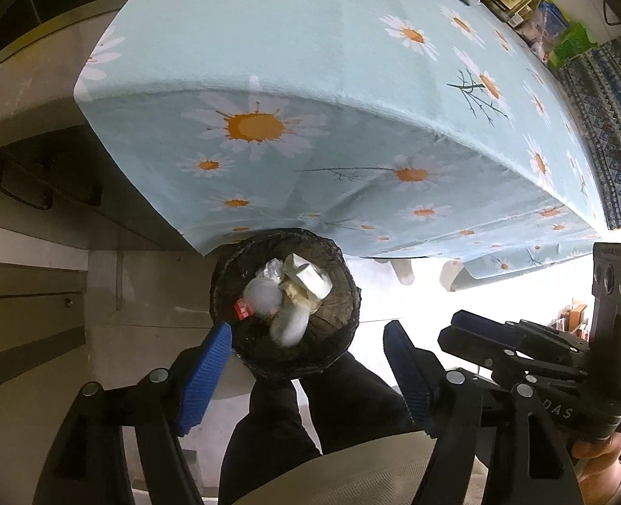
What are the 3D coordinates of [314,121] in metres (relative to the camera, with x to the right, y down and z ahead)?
(0.002, -0.058, 0.104)

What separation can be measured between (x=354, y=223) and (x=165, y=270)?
75.8 centimetres

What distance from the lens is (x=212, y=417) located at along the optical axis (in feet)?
2.591

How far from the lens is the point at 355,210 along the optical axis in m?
0.260

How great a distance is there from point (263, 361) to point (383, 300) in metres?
0.788

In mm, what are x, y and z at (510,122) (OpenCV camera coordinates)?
(149, -98, 133)

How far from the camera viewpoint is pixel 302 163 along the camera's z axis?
0.494ft

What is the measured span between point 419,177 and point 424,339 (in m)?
1.183

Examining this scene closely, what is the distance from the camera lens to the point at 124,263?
2.511ft

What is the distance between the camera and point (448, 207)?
0.724ft

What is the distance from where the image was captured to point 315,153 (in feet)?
0.448

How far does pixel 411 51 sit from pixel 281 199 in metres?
0.161

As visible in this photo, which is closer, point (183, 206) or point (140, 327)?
point (183, 206)

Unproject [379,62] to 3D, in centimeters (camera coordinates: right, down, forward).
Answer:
(3.3, -9.0, 9.6)

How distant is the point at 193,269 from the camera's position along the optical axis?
848 mm

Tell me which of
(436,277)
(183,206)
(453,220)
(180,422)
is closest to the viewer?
(180,422)

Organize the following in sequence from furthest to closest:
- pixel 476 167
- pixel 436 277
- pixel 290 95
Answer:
1. pixel 436 277
2. pixel 476 167
3. pixel 290 95

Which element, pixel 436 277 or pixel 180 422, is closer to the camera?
pixel 180 422

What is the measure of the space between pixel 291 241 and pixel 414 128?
33.4 centimetres

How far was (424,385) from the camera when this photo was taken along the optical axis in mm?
72

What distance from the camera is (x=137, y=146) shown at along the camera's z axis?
4.12 inches

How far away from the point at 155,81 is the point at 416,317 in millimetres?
1252
